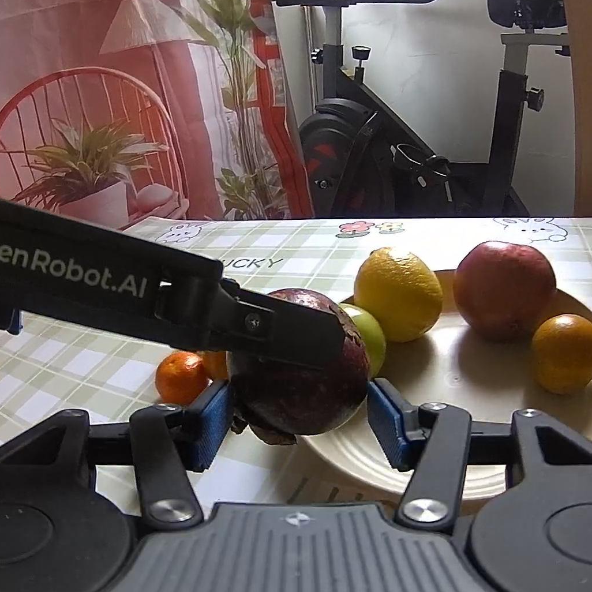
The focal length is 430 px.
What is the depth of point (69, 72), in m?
0.655
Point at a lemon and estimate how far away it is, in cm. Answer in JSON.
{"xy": [395, 287], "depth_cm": 25.6}
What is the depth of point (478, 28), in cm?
102.5
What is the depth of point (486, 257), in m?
0.243
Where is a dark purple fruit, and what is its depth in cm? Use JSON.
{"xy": [283, 401], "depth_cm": 12.3}
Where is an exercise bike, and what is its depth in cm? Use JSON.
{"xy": [366, 164], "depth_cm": 122.3}
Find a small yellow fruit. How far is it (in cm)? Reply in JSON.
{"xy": [565, 344], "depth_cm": 18.8}
